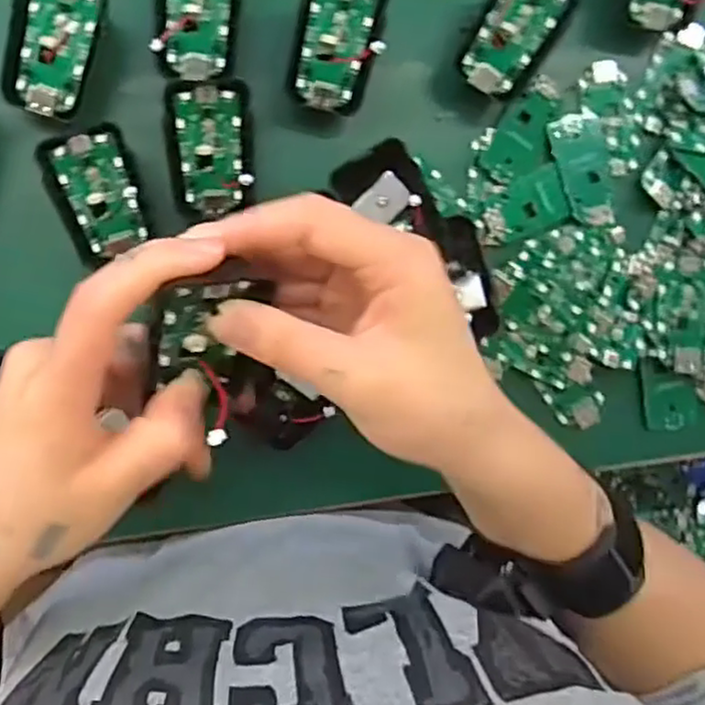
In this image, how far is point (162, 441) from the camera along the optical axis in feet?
0.777

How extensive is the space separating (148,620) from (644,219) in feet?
1.130

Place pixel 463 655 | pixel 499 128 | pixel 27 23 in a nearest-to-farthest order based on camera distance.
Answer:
1. pixel 463 655
2. pixel 27 23
3. pixel 499 128

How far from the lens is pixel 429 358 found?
0.776 feet

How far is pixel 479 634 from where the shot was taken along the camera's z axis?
0.827 feet

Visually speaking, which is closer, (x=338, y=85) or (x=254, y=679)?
(x=254, y=679)

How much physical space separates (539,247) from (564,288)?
29 mm

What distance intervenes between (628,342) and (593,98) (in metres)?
0.145

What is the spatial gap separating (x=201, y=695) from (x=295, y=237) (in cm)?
15.8

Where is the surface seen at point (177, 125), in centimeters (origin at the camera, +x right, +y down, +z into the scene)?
(-8.8, -11.5, 33.1)

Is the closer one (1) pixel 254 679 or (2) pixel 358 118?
(1) pixel 254 679

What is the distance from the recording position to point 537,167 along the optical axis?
396 millimetres

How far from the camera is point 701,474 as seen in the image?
0.875 m

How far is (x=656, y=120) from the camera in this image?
40.8cm

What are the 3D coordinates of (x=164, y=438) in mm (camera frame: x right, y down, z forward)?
(-66, 30, 237)

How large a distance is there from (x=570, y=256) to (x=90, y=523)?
0.295 meters

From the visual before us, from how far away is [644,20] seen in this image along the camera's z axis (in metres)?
0.381

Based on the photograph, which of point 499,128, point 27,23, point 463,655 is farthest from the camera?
point 499,128

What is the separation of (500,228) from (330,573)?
20.7 cm

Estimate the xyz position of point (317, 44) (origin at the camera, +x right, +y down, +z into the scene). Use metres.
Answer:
(-0.018, -0.161, 0.344)

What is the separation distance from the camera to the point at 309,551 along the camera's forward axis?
34.8cm

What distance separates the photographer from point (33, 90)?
1.058 feet
